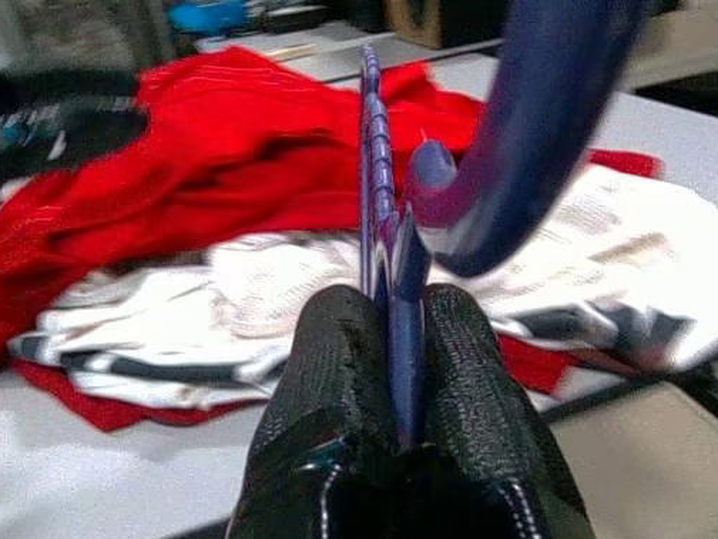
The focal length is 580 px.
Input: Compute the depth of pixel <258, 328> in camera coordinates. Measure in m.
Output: 0.288
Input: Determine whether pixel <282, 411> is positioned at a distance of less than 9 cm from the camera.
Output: yes
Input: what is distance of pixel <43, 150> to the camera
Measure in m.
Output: 0.211
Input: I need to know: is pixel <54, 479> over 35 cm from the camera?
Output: no
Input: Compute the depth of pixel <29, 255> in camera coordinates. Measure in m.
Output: 0.319
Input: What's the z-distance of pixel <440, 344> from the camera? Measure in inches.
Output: 2.9
